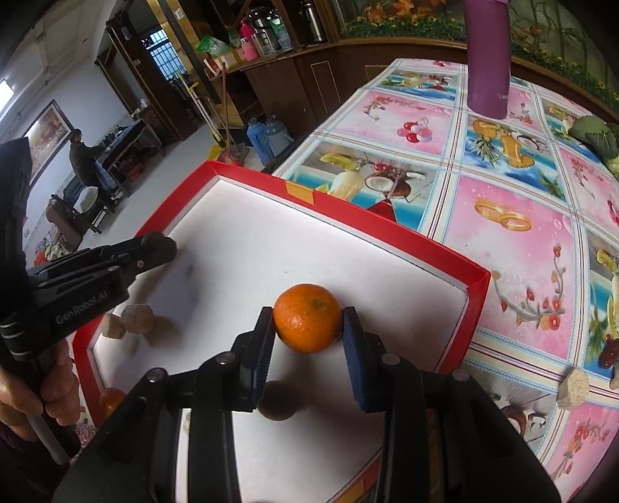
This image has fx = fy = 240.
Prompt: To drag a selection box from the center of the tall purple flask to the center of the orange at x=306, y=313 in top-origin pixel coordinates, would the y displacement be negative or positive?
Response: positive

Prompt: Is it untrue that the orange at x=306, y=313 is not right of the tall purple flask?
Response: no

Prompt: To line the tall purple flask up vertically with the orange at x=306, y=313 in the picture, must the tall purple flask slide to the left?
Response: yes

Prompt: Going from the top of the image toward the bottom, which do you get to later: the orange at x=306, y=313 or the tall purple flask?
Response: the orange

